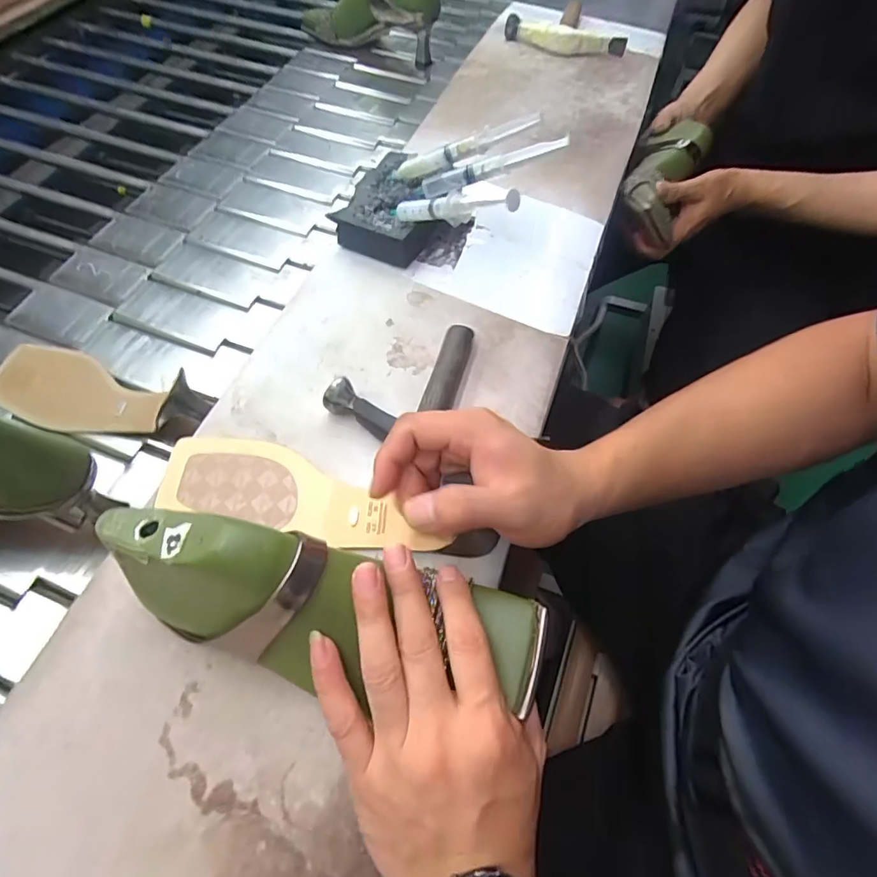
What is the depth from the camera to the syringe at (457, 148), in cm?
46.5
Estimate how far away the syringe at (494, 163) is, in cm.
44.7
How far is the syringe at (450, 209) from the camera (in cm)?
41.6
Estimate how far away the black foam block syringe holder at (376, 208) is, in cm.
49.3
